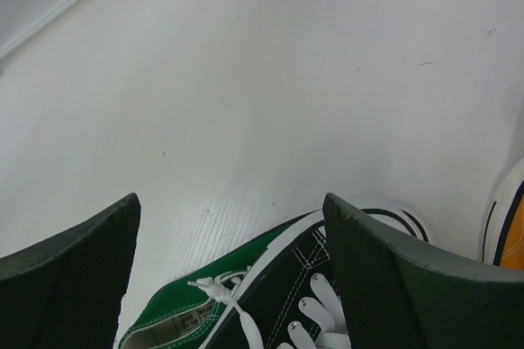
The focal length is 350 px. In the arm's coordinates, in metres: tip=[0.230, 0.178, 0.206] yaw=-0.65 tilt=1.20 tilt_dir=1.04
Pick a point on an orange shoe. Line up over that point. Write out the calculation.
Orange shoe: pixel (502, 250)
Where the gripper would land: (278, 229)
Error right in the picture ≈ 0.158 m
Error up in the picture ≈ -0.018 m
Picture right, in the arm's axes = (cos(yaw), sin(yaw)) = (cos(-0.65), sin(-0.65)) = (0.796, -0.605)
Picture up, in the arm's axes = (-sin(yaw), cos(yaw)) = (0.605, 0.796)
Move = error right × picture right + error up × picture up = 0.158 × (0.796, -0.605) + (-0.018) × (0.605, 0.796) = (0.115, -0.110) m
Target = tip + move = (0.230, 0.178) + (0.115, -0.110) = (0.345, 0.068) m
Length of the move = √(0.115² + (-0.110)²) = 0.159 m
Lined up to begin with (within 0.02 m)? 0.159 ≥ 0.02, so no
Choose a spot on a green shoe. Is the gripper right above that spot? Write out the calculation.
Green shoe: pixel (178, 317)
Where the gripper would land: (278, 229)
Error right in the picture ≈ -0.090 m
Error up in the picture ≈ -0.066 m
Picture right, in the arm's axes = (cos(yaw), sin(yaw)) = (cos(-0.65), sin(-0.65)) = (0.796, -0.605)
Picture up, in the arm's axes = (-sin(yaw), cos(yaw)) = (0.605, 0.796)
Move = error right × picture right + error up × picture up = -0.090 × (0.796, -0.605) + (-0.066) × (0.605, 0.796) = (-0.112, 0.002) m
Target = tip + move = (0.230, 0.178) + (-0.112, 0.002) = (0.118, 0.180) m
Length of the move = √((-0.112)² + 0.002²) = 0.112 m
Lined up (within 0.02 m)? 0.112 ≥ 0.02, so no
